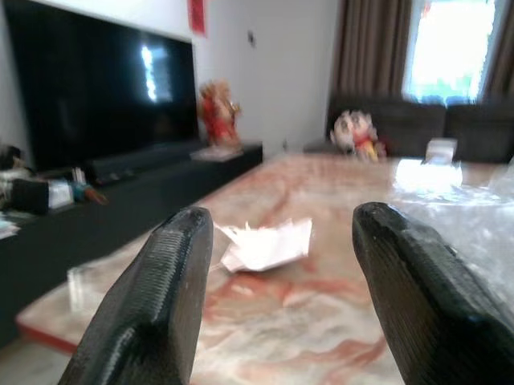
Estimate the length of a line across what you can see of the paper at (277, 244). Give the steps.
Physical span ≈ 9.8 cm
Edge pixels: (227, 248), (309, 243)
Span in the image = √((309 − 227)² + (248 − 243)²) = 82 px
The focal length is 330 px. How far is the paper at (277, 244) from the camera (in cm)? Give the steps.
Distance from the camera = focal length × physical span ÷ span in the image = 330 × 9.8 ÷ 82 = 39.4 cm
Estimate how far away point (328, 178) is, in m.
0.776
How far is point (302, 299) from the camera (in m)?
0.317
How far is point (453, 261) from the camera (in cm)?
6.4
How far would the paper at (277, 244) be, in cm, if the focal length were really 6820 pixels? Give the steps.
Distance from the camera = focal length × physical span ÷ span in the image = 6820 × 9.8 ÷ 82 = 815.1 cm
